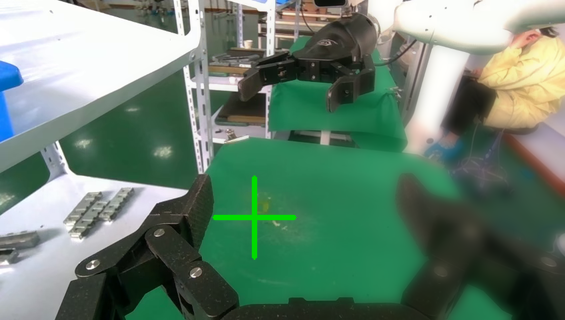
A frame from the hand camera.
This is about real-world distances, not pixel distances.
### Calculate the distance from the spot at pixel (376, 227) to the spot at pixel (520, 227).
2.15 m

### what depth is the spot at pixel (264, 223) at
0.60 m

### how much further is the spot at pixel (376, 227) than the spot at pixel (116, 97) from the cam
0.24 m

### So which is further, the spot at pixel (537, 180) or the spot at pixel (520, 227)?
the spot at pixel (537, 180)

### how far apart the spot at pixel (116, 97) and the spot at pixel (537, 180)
3.33 m

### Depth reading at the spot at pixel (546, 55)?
1.93 m

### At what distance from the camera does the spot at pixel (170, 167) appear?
2.26 m

